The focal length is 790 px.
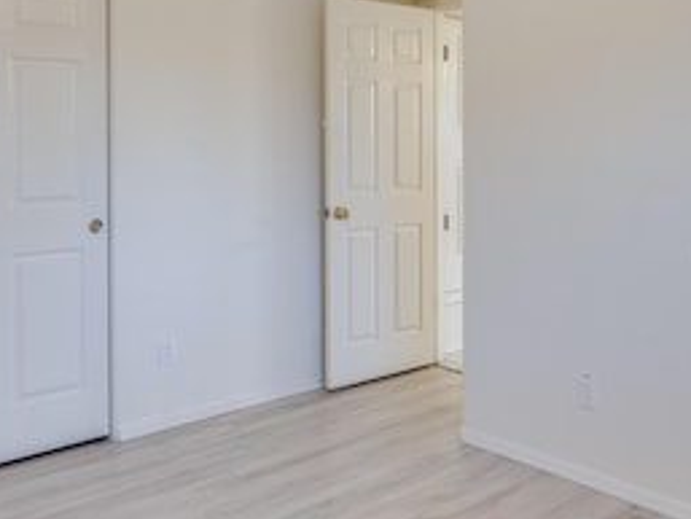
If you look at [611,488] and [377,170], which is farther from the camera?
[377,170]

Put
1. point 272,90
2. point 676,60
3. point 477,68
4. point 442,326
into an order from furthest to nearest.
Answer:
point 442,326 > point 272,90 > point 477,68 > point 676,60

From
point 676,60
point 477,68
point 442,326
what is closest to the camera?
point 676,60

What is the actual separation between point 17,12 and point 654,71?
2.47 m

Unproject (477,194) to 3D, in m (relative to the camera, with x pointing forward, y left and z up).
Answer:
(3.31, -0.56, 0.29)

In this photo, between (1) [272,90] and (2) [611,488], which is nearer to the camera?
(2) [611,488]

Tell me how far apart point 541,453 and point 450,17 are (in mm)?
2509

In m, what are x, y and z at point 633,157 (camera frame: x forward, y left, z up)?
(2.77, -1.03, 0.38)

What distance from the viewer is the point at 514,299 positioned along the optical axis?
3245 millimetres

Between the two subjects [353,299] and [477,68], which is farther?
[353,299]

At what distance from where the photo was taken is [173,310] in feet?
12.1

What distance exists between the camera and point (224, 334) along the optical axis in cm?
387

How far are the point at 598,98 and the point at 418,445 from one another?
1624 millimetres

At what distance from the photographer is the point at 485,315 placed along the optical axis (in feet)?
11.0

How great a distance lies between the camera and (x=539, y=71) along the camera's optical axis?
3.03 meters

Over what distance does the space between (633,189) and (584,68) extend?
0.49 metres

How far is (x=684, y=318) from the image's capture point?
107 inches

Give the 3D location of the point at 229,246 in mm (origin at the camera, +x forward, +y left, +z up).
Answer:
(3840, 556, 84)

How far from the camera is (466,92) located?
3312 mm

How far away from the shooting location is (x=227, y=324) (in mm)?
3871

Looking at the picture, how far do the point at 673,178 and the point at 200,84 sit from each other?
2112mm

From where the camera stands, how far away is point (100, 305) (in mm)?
3488

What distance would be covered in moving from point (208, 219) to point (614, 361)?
1.91m
